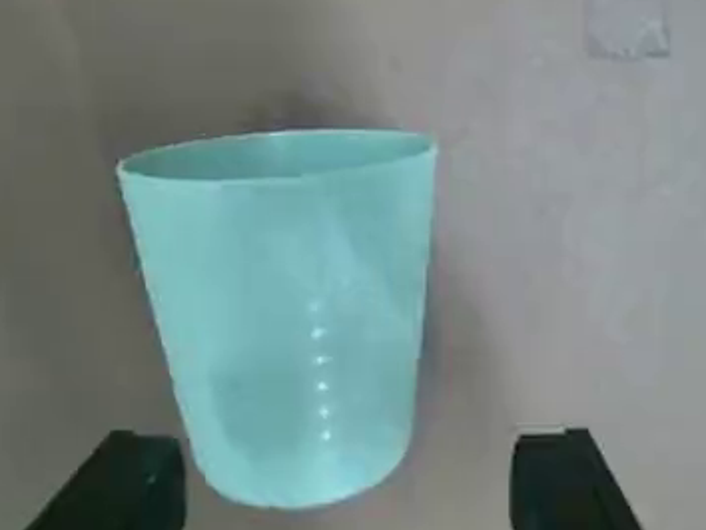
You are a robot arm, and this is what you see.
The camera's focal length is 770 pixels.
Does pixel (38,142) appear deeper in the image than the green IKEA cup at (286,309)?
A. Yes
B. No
A
